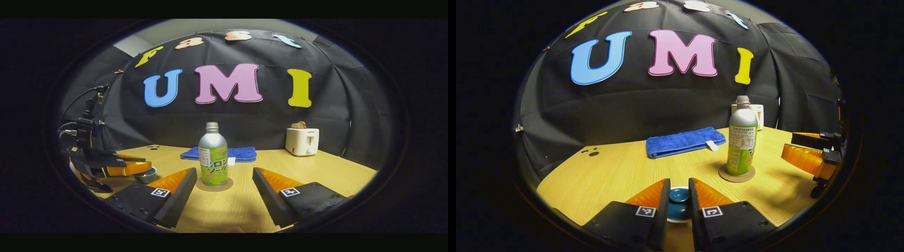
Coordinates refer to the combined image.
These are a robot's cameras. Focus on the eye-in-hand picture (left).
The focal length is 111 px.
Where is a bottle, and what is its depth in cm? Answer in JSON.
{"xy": [213, 157], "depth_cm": 23.4}
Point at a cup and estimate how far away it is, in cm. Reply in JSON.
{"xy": [147, 175], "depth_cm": 20.9}
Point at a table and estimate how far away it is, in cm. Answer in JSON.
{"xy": [314, 168], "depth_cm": 27.4}
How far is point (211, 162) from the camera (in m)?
0.236
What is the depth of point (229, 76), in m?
0.547
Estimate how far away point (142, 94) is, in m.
0.600
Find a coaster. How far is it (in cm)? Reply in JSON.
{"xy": [214, 188], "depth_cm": 24.8}
